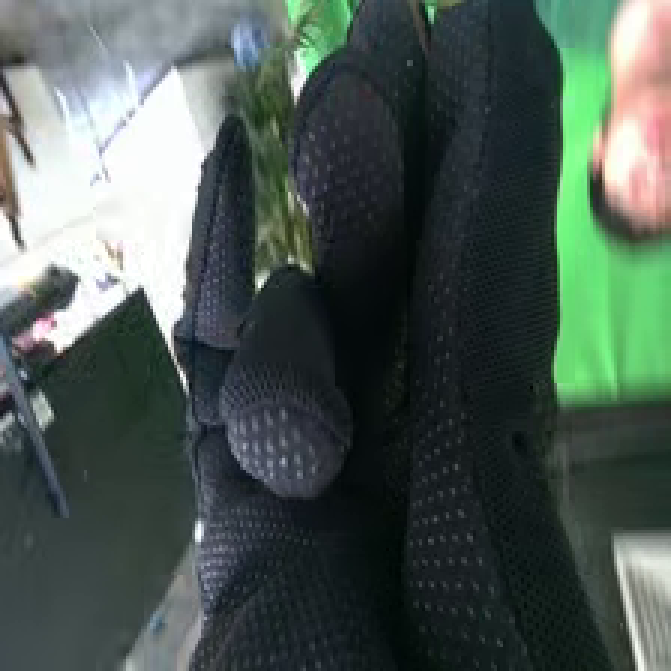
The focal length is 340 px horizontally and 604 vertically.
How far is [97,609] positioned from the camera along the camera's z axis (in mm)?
577

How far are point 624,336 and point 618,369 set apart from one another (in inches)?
3.32

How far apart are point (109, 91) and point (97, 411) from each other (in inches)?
65.38

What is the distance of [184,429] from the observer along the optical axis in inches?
30.66

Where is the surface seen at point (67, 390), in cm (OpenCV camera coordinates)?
(-48.7, 5.8, 60.0)

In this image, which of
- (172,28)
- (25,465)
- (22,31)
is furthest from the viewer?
(172,28)

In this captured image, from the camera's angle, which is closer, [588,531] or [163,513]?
[163,513]

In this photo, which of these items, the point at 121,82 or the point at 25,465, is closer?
the point at 25,465

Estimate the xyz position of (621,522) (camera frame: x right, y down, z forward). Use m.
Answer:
(1.760, 0.665, 2.089)

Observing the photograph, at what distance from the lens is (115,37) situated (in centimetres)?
153.4

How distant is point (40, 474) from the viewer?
1.754ft

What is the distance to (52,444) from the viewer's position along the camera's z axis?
568 mm

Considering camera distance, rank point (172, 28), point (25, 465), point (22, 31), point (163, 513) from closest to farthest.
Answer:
point (25, 465) < point (163, 513) < point (22, 31) < point (172, 28)

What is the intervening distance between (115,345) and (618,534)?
2657mm

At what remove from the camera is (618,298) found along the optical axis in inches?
46.80

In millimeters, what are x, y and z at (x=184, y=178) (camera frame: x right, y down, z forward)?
(-1054, -594, 2294)

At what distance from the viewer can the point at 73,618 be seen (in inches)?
21.55

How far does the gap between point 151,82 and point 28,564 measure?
1974 mm

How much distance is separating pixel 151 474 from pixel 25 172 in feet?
3.918

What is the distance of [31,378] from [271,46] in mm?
1935

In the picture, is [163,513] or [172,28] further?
[172,28]

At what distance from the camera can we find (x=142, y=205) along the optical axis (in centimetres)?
245.3

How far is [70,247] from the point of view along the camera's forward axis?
1.833 ft
